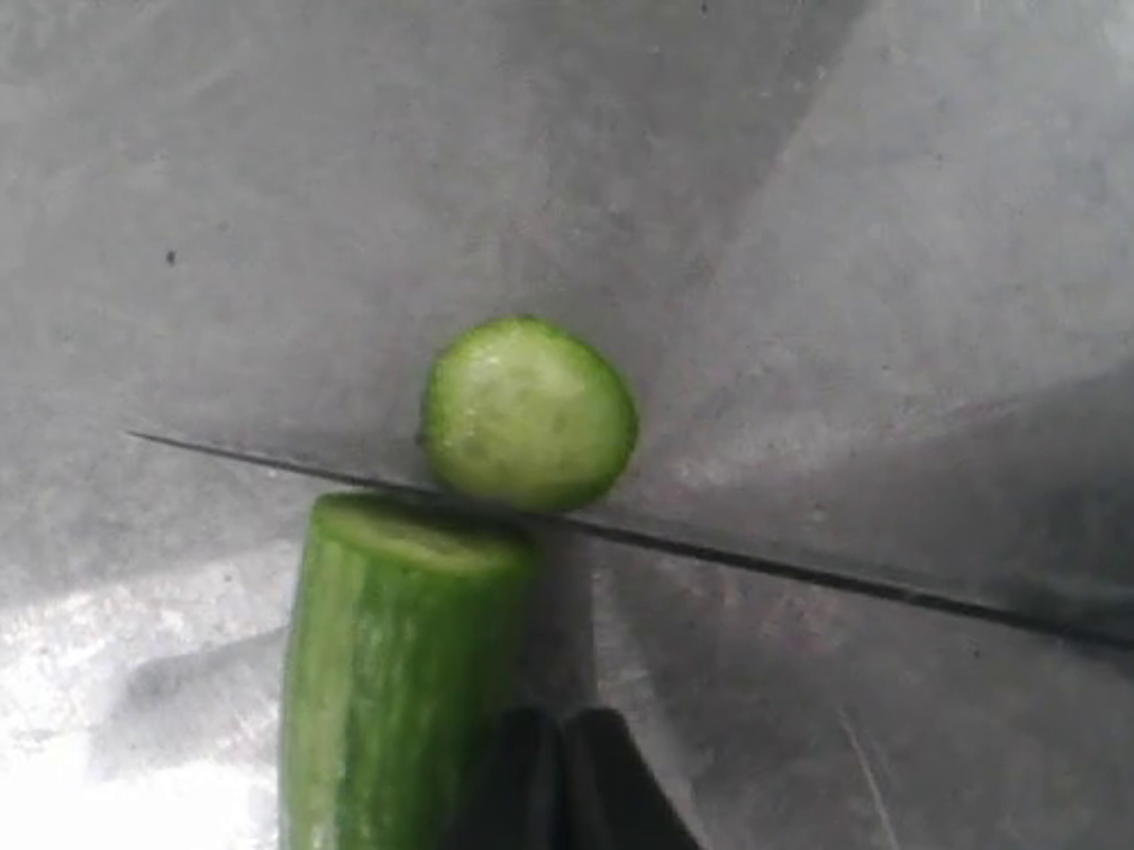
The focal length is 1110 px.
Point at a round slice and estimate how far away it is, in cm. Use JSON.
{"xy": [532, 426], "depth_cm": 12.0}
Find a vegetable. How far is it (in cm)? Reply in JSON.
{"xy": [410, 589], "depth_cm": 10.7}
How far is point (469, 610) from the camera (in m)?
0.108
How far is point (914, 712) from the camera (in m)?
0.137
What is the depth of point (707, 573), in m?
0.135
